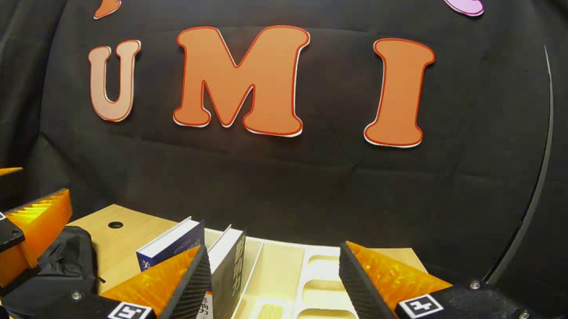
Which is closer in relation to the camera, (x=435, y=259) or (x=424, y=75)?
(x=424, y=75)

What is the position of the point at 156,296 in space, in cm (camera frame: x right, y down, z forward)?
(-5.4, 7.0, 8.6)

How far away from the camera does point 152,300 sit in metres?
0.082

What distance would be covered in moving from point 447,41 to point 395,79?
19.1cm

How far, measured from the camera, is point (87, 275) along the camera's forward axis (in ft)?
1.163

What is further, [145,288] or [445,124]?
[445,124]

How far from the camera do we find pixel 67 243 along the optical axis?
40.1 cm

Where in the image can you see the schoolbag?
[62,264]

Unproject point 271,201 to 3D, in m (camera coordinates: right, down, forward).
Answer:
(-0.033, 0.130, 0.677)

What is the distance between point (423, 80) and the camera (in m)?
0.494

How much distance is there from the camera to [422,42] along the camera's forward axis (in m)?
0.464

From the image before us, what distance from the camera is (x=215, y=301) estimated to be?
0.950ft

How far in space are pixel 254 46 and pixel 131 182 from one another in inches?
25.02

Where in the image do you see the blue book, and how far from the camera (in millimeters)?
(168, 243), 310 millimeters

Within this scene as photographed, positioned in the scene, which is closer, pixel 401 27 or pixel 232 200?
pixel 401 27

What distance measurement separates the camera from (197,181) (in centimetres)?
70.0

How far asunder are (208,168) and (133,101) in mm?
336

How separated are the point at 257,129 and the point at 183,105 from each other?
22.0 cm

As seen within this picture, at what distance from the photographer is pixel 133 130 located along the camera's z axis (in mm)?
686
